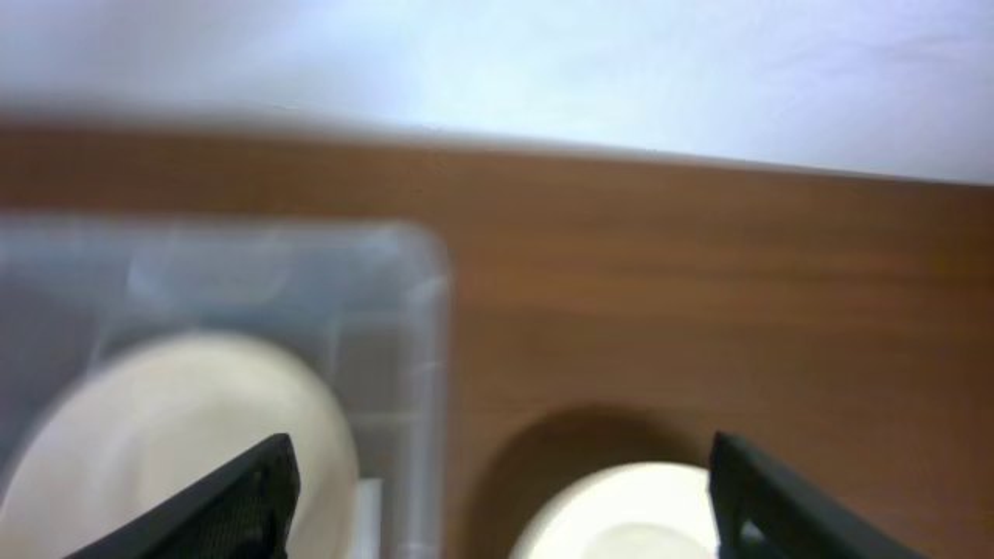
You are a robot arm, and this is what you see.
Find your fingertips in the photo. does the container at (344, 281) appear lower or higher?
higher
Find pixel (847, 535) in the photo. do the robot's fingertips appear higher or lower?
higher
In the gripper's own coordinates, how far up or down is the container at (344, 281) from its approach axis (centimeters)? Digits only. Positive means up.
-5
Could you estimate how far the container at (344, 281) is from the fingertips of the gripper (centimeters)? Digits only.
22
